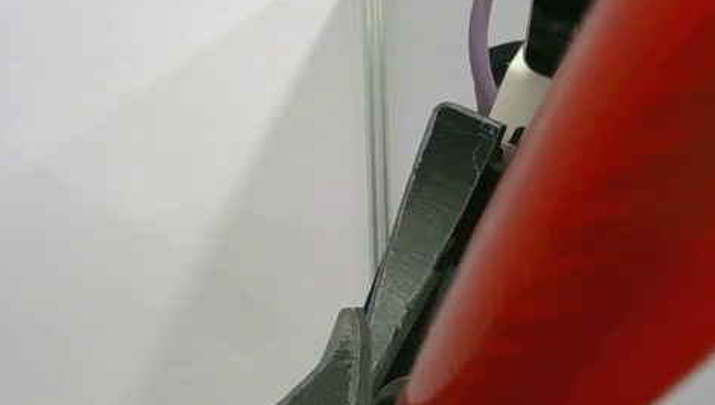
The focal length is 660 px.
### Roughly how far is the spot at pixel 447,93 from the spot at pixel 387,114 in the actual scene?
Approx. 12.8 cm.

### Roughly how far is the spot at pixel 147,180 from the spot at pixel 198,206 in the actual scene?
Approx. 7.9 cm.

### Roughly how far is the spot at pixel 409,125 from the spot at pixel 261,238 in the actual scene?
Approx. 33.0 cm.

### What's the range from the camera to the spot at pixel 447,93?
Approx. 107.7 cm.

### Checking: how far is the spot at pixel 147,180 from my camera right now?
Approx. 85.6 cm.

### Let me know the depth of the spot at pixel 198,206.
Approx. 90.8 cm.

